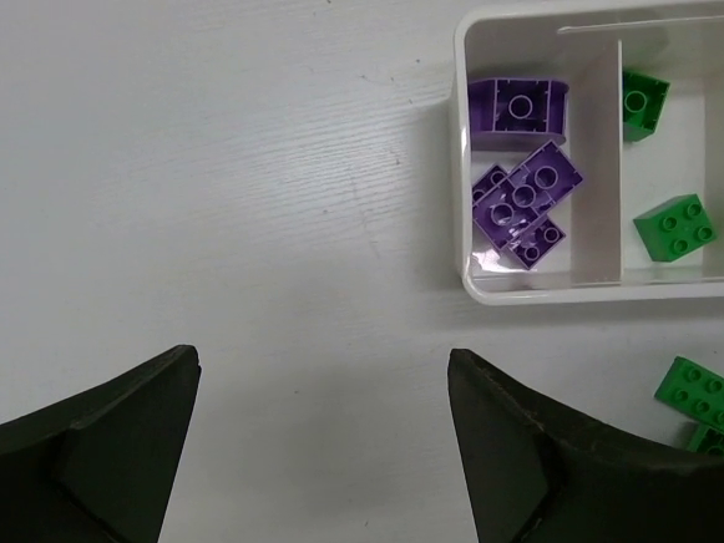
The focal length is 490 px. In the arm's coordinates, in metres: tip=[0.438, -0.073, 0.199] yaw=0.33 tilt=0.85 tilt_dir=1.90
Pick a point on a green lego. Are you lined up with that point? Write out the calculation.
Green lego: at (676, 227)
Where the gripper would land if it went straight down: (331, 319)
Error right in the image: about 0.212 m
Error up in the image: about 0.060 m
Image right, in the arm's axes = (cos(yaw), sin(yaw)) = (cos(0.33), sin(0.33)) = (0.946, 0.324)
Image up, in the arm's axes = (-sin(yaw), cos(yaw)) = (-0.324, 0.946)
Move = error right * image right + error up * image up = 0.212 * (0.946, 0.324) + 0.060 * (-0.324, 0.946) = (0.181, 0.125) m
Target = tip + move = (0.438, -0.073) + (0.181, 0.125) = (0.619, 0.052) m
Distance to move = sqrt(0.181^2 + 0.125^2) = 0.220 m
Lined up (within 0.02 m)? 0.220 >= 0.02, so no
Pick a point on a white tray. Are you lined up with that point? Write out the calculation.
White tray: at (689, 44)
Where the gripper would land if it went straight down: (331, 319)
Error right in the image: about 0.195 m
Error up in the image: about 0.155 m
Image right, in the arm's axes = (cos(yaw), sin(yaw)) = (cos(0.33), sin(0.33)) = (0.946, 0.324)
Image up, in the arm's axes = (-sin(yaw), cos(yaw)) = (-0.324, 0.946)
Move = error right * image right + error up * image up = 0.195 * (0.946, 0.324) + 0.155 * (-0.324, 0.946) = (0.134, 0.210) m
Target = tip + move = (0.438, -0.073) + (0.134, 0.210) = (0.572, 0.137) m
Distance to move = sqrt(0.134^2 + 0.210^2) = 0.249 m
Lined up (within 0.02 m)? 0.249 >= 0.02, so no
